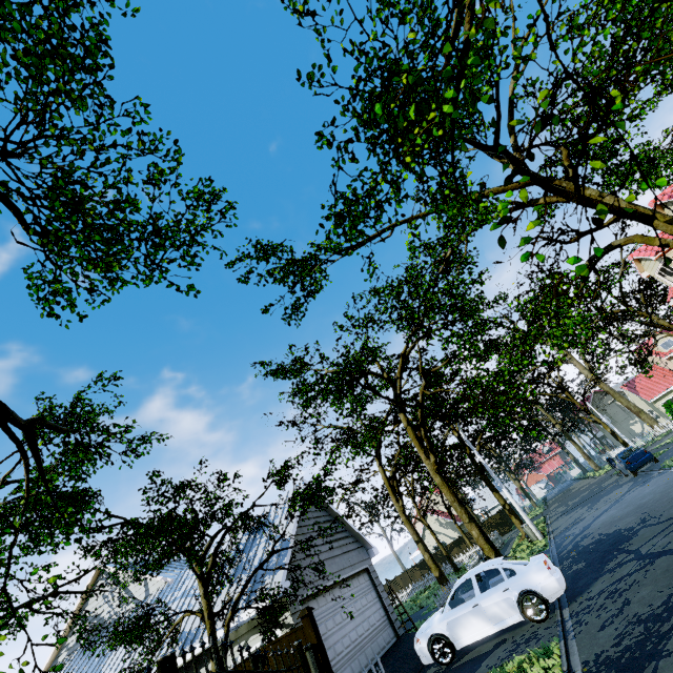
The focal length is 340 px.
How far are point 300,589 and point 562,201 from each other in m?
15.1

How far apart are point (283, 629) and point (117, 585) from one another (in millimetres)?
12671

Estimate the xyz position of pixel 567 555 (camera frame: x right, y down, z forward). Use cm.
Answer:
(899, 854, 1310)

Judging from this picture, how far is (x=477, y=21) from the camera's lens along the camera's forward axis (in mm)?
8664

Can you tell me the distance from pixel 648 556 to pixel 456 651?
5.71 meters

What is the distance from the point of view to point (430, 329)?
12.1 m

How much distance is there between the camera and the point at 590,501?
2338cm

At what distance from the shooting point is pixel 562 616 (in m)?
8.03

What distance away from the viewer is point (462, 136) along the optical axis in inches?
157

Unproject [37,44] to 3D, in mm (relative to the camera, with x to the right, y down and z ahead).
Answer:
(-4459, -4349, 5016)

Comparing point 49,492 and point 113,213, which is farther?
point 49,492

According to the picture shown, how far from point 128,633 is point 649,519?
49.8 feet

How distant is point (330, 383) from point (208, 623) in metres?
10.4

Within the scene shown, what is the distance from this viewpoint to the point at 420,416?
1504 cm

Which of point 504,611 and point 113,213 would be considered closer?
point 113,213

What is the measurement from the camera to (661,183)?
9.95 ft

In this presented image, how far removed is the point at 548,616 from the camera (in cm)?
822

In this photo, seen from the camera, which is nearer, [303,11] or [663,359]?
[303,11]

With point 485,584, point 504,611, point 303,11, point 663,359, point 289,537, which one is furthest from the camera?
point 663,359

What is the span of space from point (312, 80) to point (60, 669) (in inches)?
429

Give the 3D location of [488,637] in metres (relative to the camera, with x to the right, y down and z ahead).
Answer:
(4.17, 8.27, 9.23)

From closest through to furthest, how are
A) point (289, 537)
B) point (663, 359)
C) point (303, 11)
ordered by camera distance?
1. point (303, 11)
2. point (289, 537)
3. point (663, 359)

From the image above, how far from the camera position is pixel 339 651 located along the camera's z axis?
10156mm
